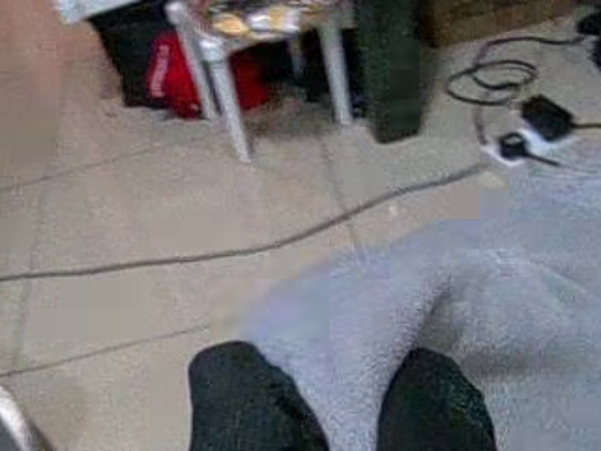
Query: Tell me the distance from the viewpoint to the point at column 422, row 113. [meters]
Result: 1.379
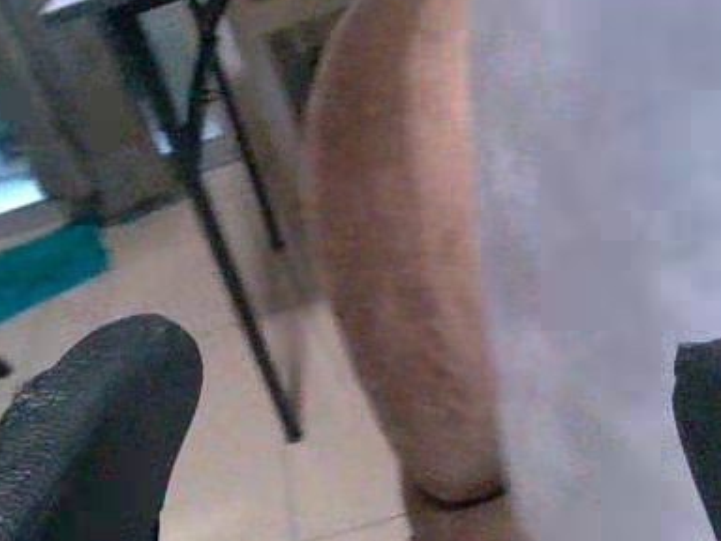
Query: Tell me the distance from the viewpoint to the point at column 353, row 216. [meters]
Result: 0.486
